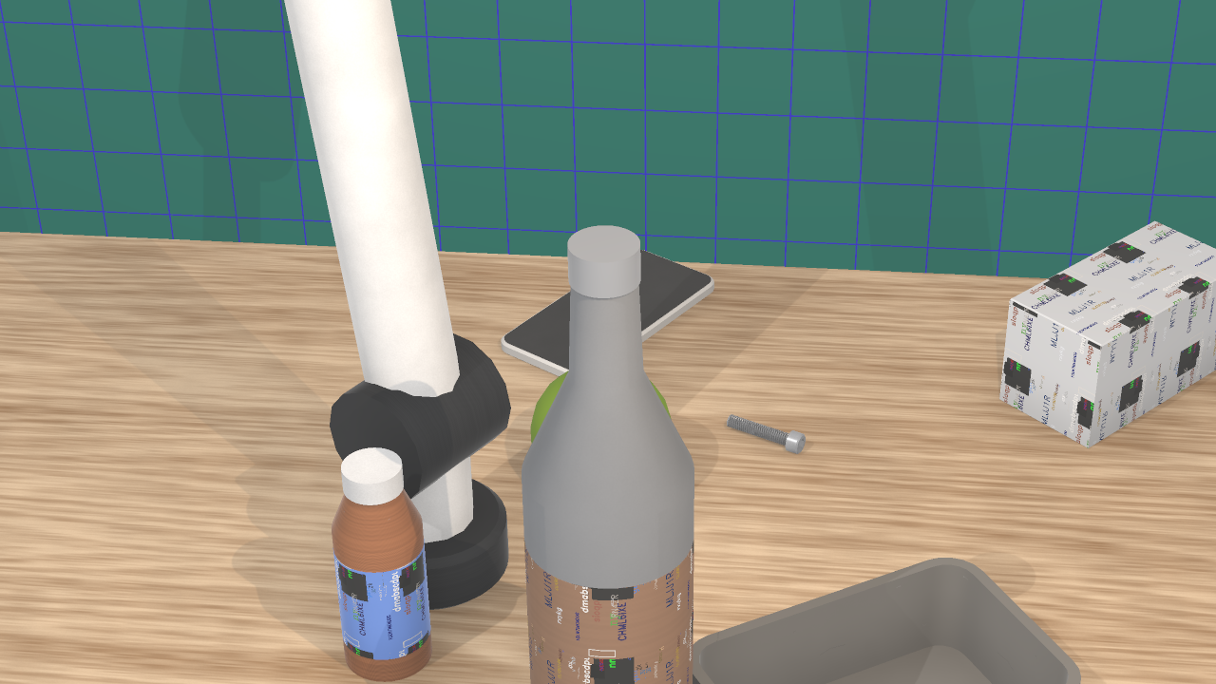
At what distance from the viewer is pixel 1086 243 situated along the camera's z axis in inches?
65.23

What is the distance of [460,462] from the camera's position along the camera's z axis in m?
1.14

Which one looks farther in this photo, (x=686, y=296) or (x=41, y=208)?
(x=41, y=208)

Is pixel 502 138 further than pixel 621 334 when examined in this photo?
Yes

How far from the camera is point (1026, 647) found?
106.2 centimetres

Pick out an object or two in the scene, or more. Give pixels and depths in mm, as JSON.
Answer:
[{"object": "bottle", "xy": [608, 496], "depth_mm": 919}]

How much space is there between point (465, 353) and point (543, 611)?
20.8cm

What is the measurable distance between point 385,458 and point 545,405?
161 mm

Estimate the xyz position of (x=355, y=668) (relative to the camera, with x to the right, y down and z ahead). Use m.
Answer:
(-0.130, 0.168, 1.117)

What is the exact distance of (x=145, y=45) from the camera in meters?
1.65

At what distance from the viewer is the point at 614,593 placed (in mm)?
942

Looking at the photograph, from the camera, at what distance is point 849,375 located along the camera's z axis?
1342mm

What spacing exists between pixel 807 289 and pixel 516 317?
7.60 inches

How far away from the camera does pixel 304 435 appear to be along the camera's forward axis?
4.255 ft

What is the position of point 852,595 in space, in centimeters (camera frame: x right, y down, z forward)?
(12.2, 12.6, 108.0)

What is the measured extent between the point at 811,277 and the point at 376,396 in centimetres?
42.8

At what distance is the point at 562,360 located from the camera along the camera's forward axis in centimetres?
134.6

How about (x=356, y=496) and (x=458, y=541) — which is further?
(x=458, y=541)
